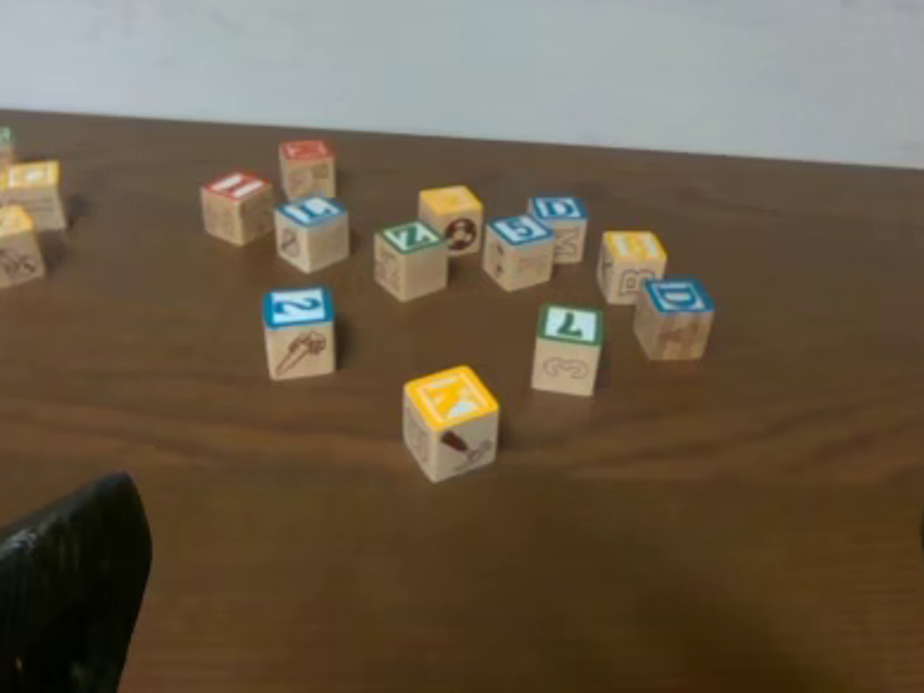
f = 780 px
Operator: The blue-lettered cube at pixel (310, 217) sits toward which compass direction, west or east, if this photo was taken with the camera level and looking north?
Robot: west
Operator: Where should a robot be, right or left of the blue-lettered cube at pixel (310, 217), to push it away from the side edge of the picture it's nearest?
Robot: left
